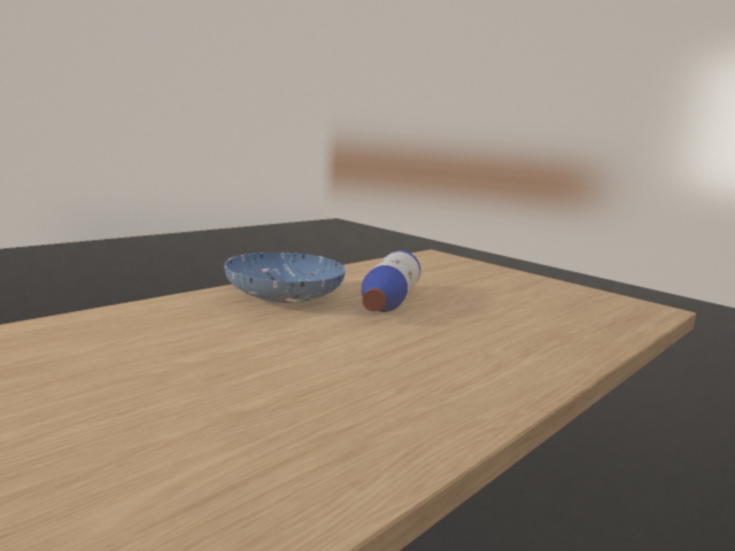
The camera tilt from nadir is 76 degrees.
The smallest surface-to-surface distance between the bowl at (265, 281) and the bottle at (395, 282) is 3.0 cm.
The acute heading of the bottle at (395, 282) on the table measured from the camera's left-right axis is 76 degrees.
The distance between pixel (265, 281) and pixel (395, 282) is 17.9 cm.
